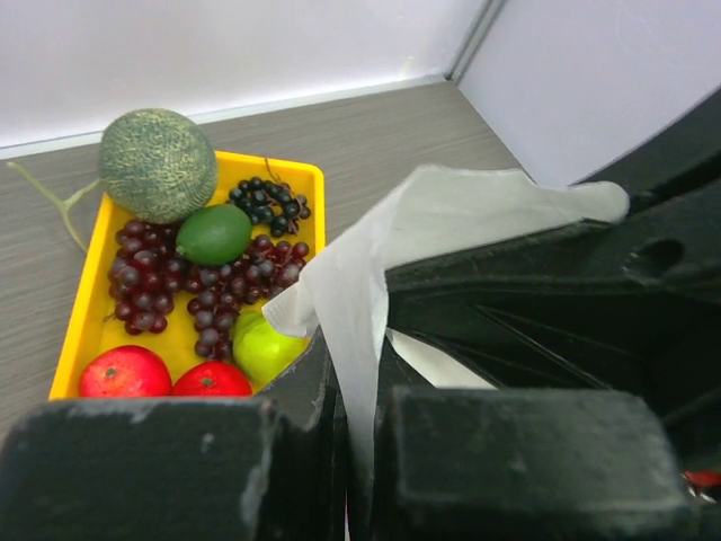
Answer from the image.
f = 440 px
* **more distant: the spot at pixel (196, 269) or the spot at pixel (256, 179):** The spot at pixel (256, 179).
* **the spot at pixel (278, 351) z distance from camera:** 44.7 centimetres.
* **camera depth of the spot at pixel (241, 321):** 47.7 centimetres.
* **camera range to the spot at pixel (702, 453):** 9.0 centimetres.
* **the spot at pixel (0, 347) depth estimate:** 43.1 centimetres.
* **Euclidean the spot at pixel (241, 321)–the spot at pixel (278, 351):** 6.1 centimetres.
